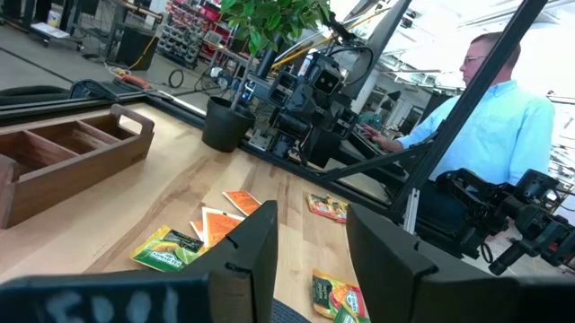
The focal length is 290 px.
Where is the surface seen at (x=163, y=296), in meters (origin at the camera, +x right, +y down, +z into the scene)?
(-0.015, 0.016, 0.035)

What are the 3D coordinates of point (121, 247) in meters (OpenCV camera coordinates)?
(-0.172, 0.085, 0.295)

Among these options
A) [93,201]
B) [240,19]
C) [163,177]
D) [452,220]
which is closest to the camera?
[93,201]

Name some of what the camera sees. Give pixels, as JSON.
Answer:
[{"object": "light blue shirt", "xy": [503, 117]}]

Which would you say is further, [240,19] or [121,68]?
[121,68]

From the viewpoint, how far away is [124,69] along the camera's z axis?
345.0 centimetres

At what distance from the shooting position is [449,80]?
3.739 meters

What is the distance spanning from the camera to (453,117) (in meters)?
0.657

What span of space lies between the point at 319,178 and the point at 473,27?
3957 mm

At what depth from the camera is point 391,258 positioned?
2.79 inches

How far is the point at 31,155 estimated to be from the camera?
0.321m

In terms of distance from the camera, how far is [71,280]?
0.114 ft

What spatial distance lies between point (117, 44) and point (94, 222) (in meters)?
3.877

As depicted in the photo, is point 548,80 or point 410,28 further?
point 410,28

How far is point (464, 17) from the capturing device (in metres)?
3.510

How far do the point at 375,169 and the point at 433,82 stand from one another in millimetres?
3688

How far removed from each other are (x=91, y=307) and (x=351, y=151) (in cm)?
74.9

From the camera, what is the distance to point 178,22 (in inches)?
154.41
